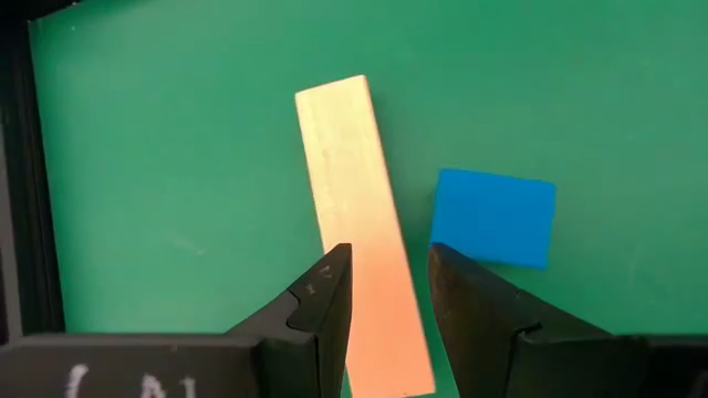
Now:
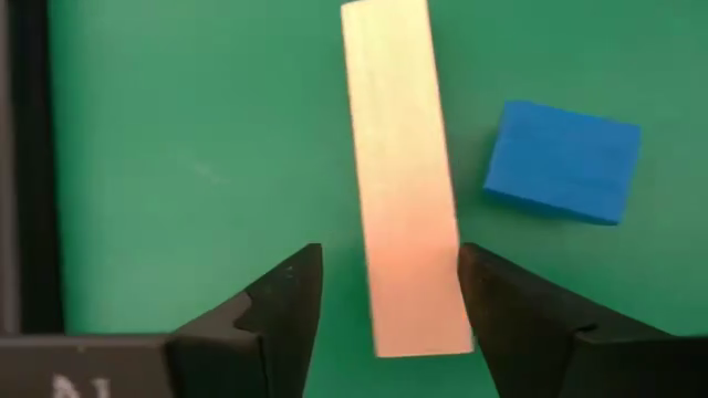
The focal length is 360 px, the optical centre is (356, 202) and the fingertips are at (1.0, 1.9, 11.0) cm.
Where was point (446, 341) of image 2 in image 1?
[412, 382]
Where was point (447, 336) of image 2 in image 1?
[413, 377]
